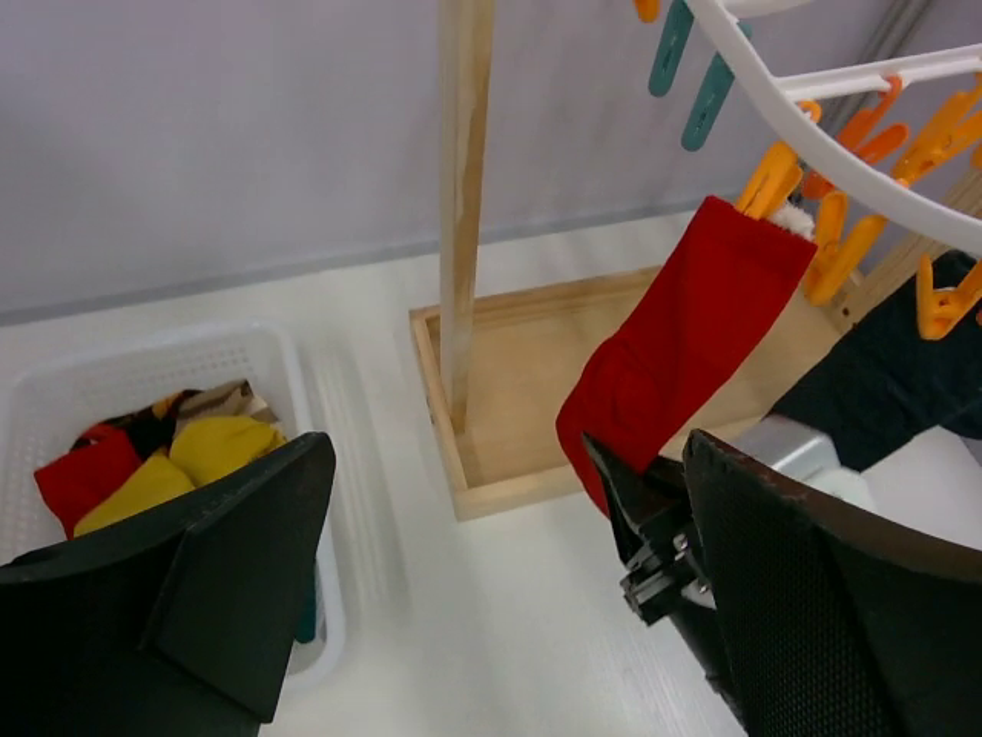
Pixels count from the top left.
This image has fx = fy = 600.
Relative to the fingertips, the closer of the orange clip located at (864, 122) and the small red fabric sock located at (714, 300) is the small red fabric sock.
